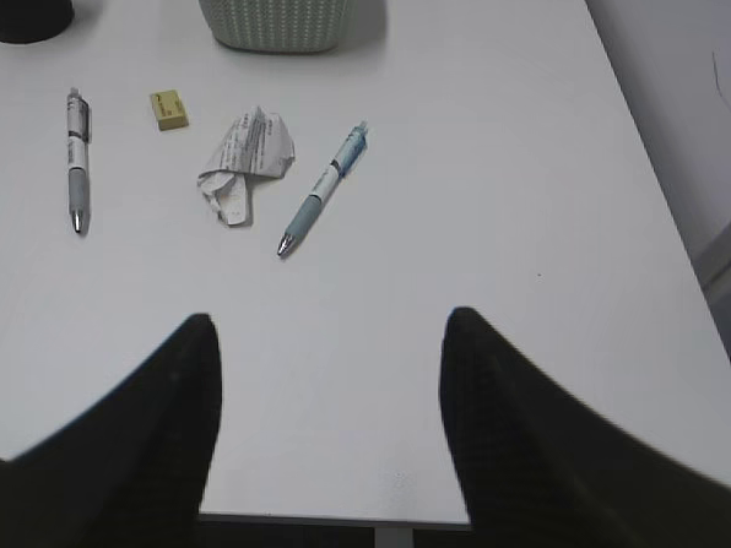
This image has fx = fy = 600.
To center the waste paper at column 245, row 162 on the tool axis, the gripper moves 57 mm to the left and 58 mm down.
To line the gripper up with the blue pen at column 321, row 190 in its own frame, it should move 4 mm to the left and 79 mm down.
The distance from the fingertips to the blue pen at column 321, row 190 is 316 mm.
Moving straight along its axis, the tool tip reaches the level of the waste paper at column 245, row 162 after 308 mm.
